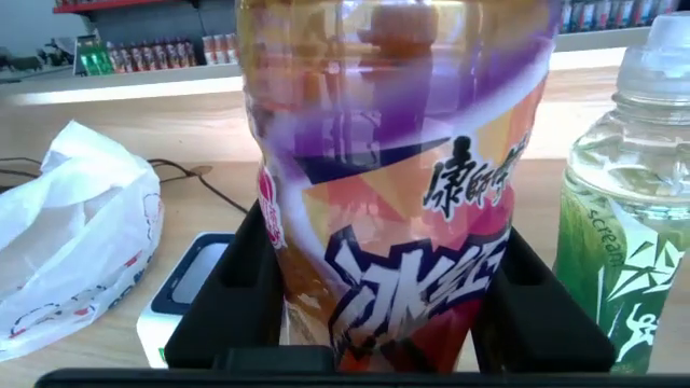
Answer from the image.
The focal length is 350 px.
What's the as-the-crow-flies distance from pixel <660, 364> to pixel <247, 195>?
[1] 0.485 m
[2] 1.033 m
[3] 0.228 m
[1]
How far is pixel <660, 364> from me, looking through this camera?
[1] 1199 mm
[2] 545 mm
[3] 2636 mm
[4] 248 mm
[4]
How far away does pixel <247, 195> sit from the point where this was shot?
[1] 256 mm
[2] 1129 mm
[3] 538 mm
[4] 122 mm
[3]
